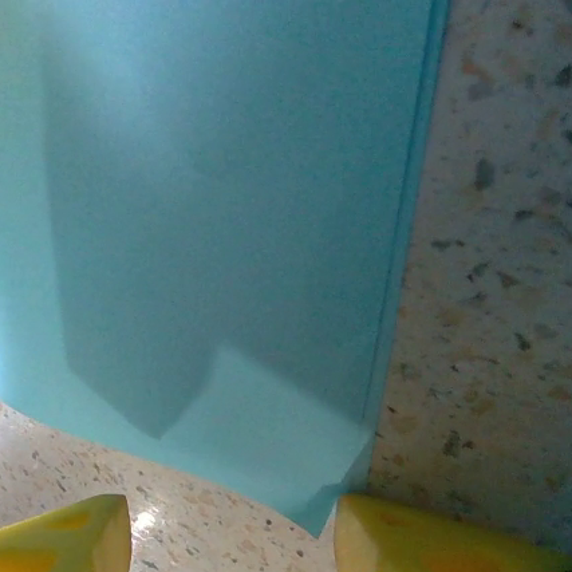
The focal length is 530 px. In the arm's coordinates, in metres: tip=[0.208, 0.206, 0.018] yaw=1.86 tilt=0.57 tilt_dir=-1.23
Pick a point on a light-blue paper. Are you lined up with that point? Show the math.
Light-blue paper: pixel (176, 181)
Where the gripper would land: (262, 483)
Offset right in the image ≈ -0.016 m
Offset up in the image ≈ 0.056 m
Image right, in the arm's axes = (cos(yaw), sin(yaw)) = (cos(1.86), sin(1.86)) = (-0.285, 0.958)
Image up, in the arm's axes = (-sin(yaw), cos(yaw)) = (-0.958, -0.285)
Move = offset right × image right + offset up × image up = -0.016 × (-0.285, 0.958) + 0.056 × (-0.958, -0.285) = (-0.049, -0.031) m
Goal = tip + move = (0.208, 0.206) + (-0.049, -0.031) = (0.159, 0.175) m
Length of the move = √((-0.049)² + (-0.031)²) = 0.058 m
Lined up (within 0.02 m)? 0.058 ≥ 0.02, so no
